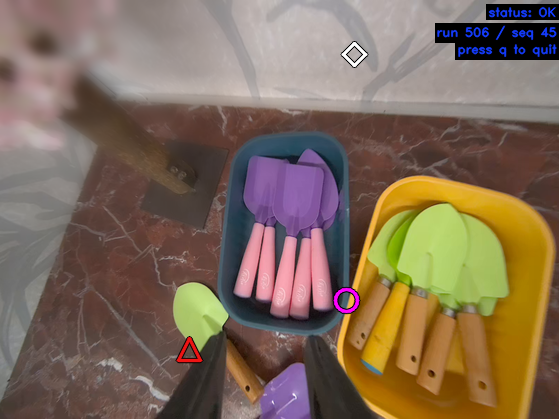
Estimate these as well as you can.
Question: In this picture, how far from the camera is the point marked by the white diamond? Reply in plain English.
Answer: Its depth is about 35.0 cm.

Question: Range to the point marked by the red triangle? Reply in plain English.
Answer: Around 36.1 cm.

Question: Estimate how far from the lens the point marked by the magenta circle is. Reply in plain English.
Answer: It's 27.2 cm away.

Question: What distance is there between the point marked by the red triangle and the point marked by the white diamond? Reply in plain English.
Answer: Looks like 48.4 cm.

